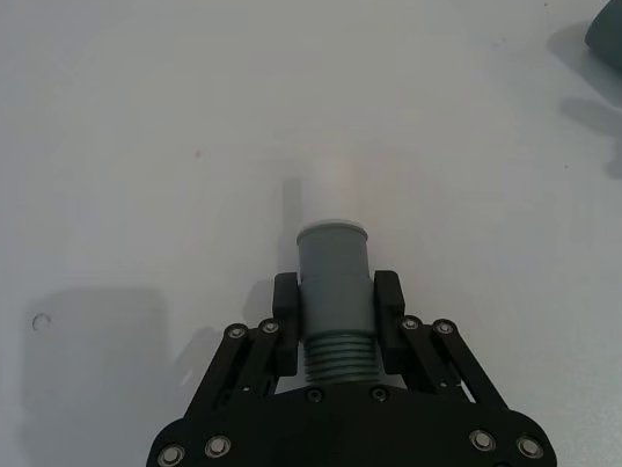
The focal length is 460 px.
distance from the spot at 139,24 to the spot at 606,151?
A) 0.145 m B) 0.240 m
B) 0.240 m
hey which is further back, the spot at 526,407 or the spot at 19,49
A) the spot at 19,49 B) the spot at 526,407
A) the spot at 19,49
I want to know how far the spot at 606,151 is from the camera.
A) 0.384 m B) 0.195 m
B) 0.195 m
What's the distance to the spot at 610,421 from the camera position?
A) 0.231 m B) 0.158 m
B) 0.158 m
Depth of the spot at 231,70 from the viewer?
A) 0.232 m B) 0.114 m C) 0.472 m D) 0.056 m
A) 0.232 m
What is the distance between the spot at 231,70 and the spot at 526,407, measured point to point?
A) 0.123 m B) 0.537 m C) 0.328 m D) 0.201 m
D) 0.201 m
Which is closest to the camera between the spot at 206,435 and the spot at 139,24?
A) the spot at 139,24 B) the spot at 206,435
B) the spot at 206,435
